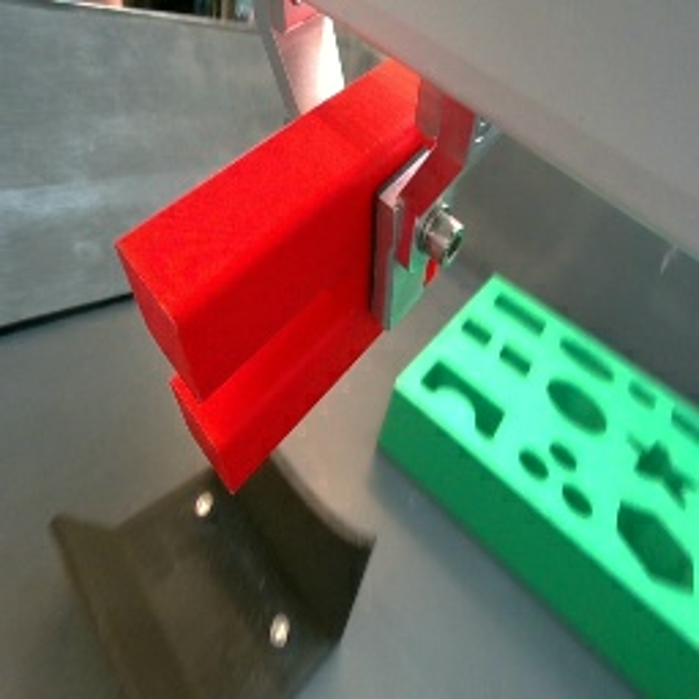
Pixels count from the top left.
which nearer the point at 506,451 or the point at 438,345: the point at 506,451
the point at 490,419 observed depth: 34.1 cm
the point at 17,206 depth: 33.5 cm
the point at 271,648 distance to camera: 22.6 cm
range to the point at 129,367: 33.4 cm
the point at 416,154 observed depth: 10.8 cm
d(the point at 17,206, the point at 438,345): 35.1 cm
